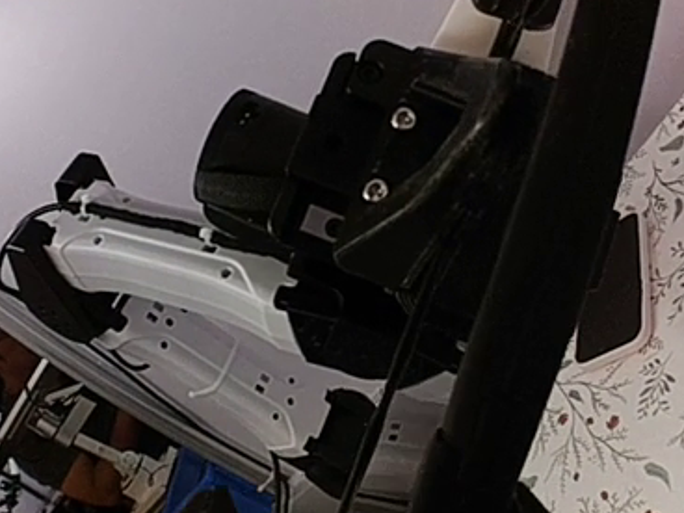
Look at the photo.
how far away is the point at (4, 71) from the camera in this shot
Measure in metres. Roughly is fine. Return JSON.

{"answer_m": 0.63}

Let me know the depth of the point at (69, 199). Measure in metres. Roughly is fine. Return JSON.

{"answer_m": 0.40}

Measure the point at (69, 199) to the point at (95, 19), straight line. Measure in metres. Roughly is fine. Return JSON.

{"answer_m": 0.31}

The point at (575, 197): more than 0.04 m from the lens or not? Return JSON.

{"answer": true}

Could you work out the distance between the point at (627, 26) and the point at (355, 164) (metres)? Roughly is fine. Return JSON.

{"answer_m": 0.12}

Is the camera more than 0.04 m away from the point at (627, 26)? Return JSON.

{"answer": true}

From the camera, how far is the point at (95, 19) (metres)? Roughly is fine. Return JSON.

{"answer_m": 0.61}

What is the distance between the camera and the point at (355, 164) (metres)? Roughly is fine. Return JSON.

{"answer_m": 0.19}

